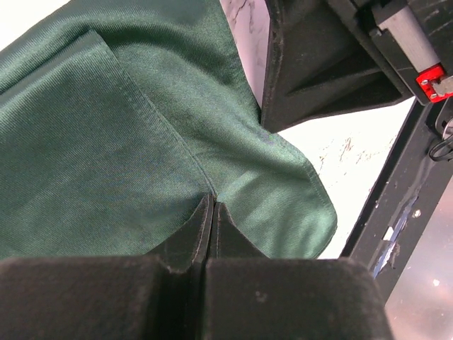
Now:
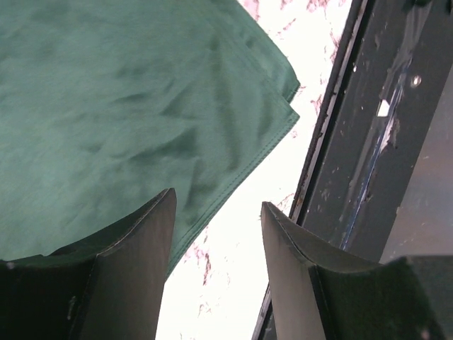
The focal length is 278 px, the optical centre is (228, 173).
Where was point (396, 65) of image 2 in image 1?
[405, 199]
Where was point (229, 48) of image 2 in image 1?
[291, 201]
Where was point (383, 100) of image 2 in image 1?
[390, 227]
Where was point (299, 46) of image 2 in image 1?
[343, 193]
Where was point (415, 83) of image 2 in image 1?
[415, 216]
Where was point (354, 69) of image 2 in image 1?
[377, 206]
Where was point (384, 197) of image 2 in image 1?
hidden
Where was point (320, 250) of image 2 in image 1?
on the gripper
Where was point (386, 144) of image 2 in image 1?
[385, 263]
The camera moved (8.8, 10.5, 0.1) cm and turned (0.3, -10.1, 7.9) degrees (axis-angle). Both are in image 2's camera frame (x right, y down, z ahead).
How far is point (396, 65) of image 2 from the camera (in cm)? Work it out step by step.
Same point in image 1: (405, 199)
Lens distortion: small
With the camera's turn undone = (405, 199) rotated by (-0.3, 10.1, -7.9) degrees = (486, 172)
Disparity in y = 172 - 65 = 107 px
Pixels from centre = 172 - 173 = -1 px
Depth = (focal length * move down - pixels from centre * move ahead) / disparity = (278 * 10.5 - (-1) * 0.1) / 107 = (2919 - (-0.1)) / 107 = 2919.1 / 107 = 27.3 cm
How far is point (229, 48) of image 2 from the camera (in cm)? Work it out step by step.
Same point in image 1: (291, 201)
Lens distortion: small
With the camera's turn undone = (291, 201) rotated by (-0.3, 10.1, -7.9) degrees = (349, 191)
Disparity in y = 191 - 48 = 143 px
Pixels from centre = 191 - 173 = 18 px
Depth = (focal length * move down - pixels from centre * move ahead) / disparity = (278 * 10.5 - 18 * 0.1) / 143 = (2919 - 1.8) / 143 = 2917.2 / 143 = 20.4 cm
